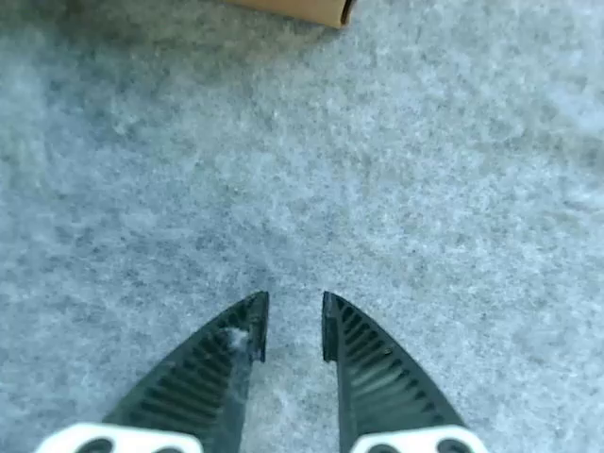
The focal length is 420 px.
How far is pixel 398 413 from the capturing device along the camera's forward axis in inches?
3.24

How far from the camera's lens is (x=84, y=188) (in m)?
0.127

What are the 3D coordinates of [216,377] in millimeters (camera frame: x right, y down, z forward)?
(-21, 32, 91)

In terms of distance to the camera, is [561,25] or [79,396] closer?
[79,396]

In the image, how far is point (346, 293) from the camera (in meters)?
0.133

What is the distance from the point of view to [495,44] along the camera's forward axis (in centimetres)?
14.7

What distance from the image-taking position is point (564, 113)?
146 mm

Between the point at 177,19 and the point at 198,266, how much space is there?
7.9 centimetres

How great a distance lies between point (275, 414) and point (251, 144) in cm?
8.2

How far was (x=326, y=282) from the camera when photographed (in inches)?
5.20

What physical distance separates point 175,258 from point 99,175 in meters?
0.034

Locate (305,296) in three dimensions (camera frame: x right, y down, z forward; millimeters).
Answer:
(-2, 22, 131)

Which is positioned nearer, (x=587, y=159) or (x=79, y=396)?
(x=79, y=396)

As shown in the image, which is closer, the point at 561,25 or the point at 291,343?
the point at 291,343

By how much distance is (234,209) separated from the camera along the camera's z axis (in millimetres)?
131

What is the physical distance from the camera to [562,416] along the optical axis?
13.5 cm

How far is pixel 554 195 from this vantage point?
0.468ft

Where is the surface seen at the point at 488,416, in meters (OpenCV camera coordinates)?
(0.055, 0.059, 0.133)

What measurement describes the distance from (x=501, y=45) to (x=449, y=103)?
1.14 inches

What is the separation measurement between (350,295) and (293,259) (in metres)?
0.021
